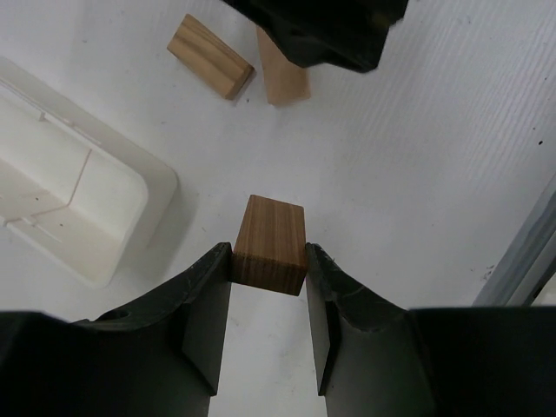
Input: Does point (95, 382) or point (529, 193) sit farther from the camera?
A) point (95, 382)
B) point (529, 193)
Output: B
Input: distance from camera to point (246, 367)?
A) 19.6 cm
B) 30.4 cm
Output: B
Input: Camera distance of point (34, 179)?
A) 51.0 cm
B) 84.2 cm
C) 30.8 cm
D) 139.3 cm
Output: C
